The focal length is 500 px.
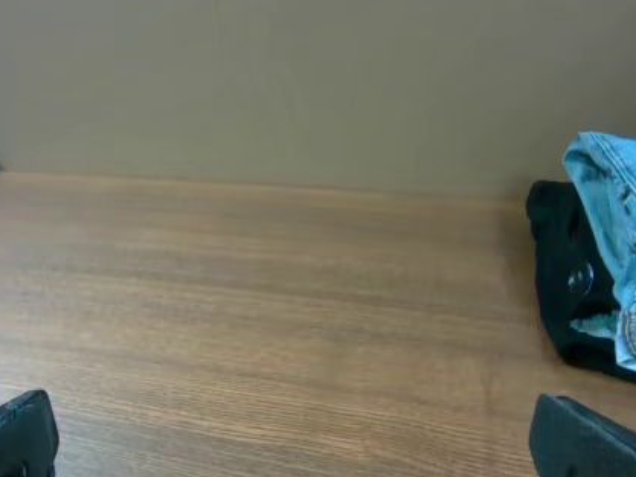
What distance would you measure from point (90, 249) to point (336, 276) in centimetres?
25.4

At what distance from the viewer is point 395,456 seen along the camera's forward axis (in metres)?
0.287

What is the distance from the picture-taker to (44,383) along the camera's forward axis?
338 mm

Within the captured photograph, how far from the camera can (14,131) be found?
2.163 feet

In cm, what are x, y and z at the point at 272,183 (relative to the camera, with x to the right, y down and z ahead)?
(-6.0, -7.1, 64.1)

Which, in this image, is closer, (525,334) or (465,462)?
(465,462)

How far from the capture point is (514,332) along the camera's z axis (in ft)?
1.263

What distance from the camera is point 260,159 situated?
62.6 centimetres

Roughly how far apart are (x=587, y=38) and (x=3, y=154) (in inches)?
29.23

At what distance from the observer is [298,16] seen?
532mm

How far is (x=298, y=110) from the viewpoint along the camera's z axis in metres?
0.586

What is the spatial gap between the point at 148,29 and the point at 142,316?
348 millimetres

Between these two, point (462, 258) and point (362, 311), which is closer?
point (362, 311)

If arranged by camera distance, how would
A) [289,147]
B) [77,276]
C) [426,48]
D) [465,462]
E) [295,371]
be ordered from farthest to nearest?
1. [289,147]
2. [426,48]
3. [77,276]
4. [295,371]
5. [465,462]

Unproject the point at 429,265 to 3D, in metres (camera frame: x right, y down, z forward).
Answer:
(0.105, 0.026, 0.470)

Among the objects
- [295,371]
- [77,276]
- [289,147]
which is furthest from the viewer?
[289,147]

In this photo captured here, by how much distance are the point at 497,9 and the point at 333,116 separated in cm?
20.3

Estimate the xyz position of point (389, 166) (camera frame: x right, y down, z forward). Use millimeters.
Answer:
(87, -87, 605)

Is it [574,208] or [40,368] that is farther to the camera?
[574,208]

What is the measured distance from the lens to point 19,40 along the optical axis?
0.592 meters

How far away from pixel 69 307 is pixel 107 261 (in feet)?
0.243

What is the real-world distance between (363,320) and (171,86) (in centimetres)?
38.4

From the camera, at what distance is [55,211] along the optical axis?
58.0 cm
